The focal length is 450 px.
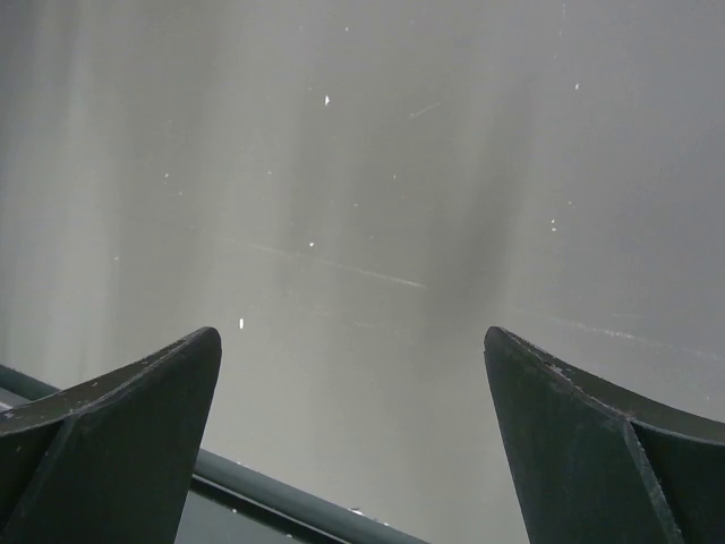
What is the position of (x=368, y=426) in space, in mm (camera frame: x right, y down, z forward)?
(5, 112, 330)

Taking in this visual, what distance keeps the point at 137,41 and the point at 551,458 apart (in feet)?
1.444

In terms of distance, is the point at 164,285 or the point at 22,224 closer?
the point at 164,285

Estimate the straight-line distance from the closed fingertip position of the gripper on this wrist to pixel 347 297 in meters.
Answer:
0.181

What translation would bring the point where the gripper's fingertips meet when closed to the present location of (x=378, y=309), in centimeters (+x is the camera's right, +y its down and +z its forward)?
(1.6, 0.5, 17.3)

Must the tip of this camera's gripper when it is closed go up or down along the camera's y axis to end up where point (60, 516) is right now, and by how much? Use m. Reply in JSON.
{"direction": "down", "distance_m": 0.018}

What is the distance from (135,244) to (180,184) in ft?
0.236

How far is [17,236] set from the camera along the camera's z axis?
1.450 feet

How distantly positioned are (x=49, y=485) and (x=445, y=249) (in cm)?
26.4

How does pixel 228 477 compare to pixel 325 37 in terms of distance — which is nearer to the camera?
pixel 325 37

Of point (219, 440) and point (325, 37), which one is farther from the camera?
point (219, 440)

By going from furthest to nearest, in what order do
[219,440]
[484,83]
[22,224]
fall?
[22,224] → [219,440] → [484,83]

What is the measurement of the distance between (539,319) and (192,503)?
0.332 meters

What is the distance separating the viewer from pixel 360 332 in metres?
0.328

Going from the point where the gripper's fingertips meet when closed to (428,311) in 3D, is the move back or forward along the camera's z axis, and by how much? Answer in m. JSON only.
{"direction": "forward", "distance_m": 0.161}

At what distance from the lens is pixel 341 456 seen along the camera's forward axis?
0.339m

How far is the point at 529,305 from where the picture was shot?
28.8cm

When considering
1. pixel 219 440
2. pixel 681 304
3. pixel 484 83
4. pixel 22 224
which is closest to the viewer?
pixel 681 304

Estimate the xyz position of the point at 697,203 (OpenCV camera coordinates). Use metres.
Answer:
(0.195, -0.042, 0.256)

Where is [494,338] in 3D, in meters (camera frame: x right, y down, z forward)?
(0.042, 0.020, 0.142)

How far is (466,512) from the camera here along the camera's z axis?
0.311 metres

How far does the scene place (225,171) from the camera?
358mm

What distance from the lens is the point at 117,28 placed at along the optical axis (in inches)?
15.18

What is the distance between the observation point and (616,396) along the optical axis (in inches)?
3.53

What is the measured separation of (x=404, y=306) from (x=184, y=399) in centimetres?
21.3

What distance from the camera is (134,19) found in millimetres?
379

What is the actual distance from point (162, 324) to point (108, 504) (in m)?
0.331
